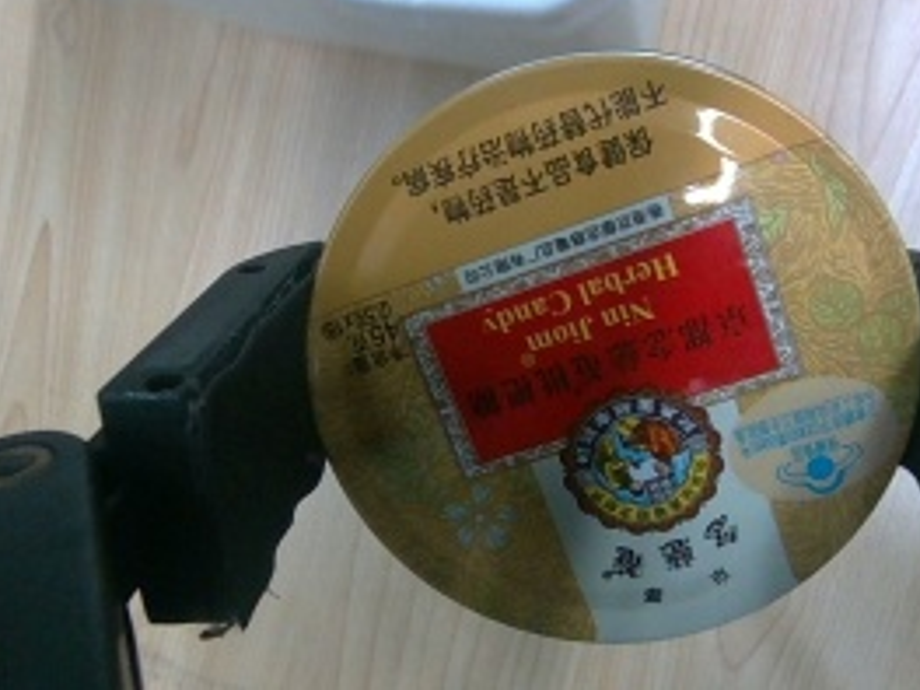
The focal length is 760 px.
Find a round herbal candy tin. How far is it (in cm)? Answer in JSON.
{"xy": [617, 320], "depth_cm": 7.9}
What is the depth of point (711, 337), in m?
0.079
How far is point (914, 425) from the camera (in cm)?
8.8
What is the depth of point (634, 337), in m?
0.079
